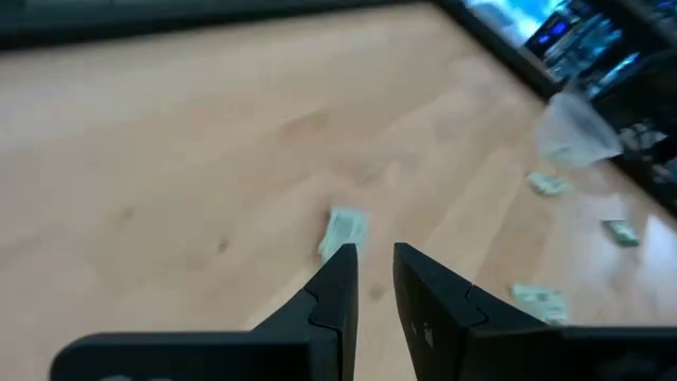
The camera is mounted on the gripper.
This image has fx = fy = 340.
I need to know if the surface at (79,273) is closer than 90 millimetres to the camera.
No

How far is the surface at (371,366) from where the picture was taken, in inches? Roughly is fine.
Around 7 inches.

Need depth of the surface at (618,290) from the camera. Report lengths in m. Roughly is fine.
That's 0.35 metres.

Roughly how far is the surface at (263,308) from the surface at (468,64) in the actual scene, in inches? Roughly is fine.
That's roughly 19 inches.

